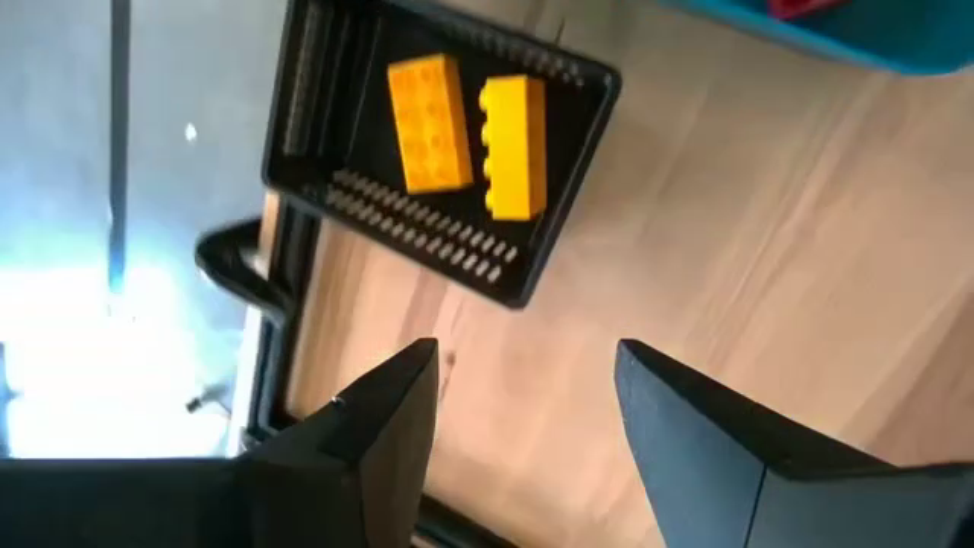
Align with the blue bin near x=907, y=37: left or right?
right
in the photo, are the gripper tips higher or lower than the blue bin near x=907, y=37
lower
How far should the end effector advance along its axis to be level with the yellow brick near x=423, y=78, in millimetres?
approx. 164 mm
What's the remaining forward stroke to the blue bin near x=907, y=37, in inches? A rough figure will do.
approx. 5 in
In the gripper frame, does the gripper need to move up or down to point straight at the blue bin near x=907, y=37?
up
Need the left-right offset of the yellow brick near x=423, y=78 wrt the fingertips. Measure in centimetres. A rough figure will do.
4 cm to the left
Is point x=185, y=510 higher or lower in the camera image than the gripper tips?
lower
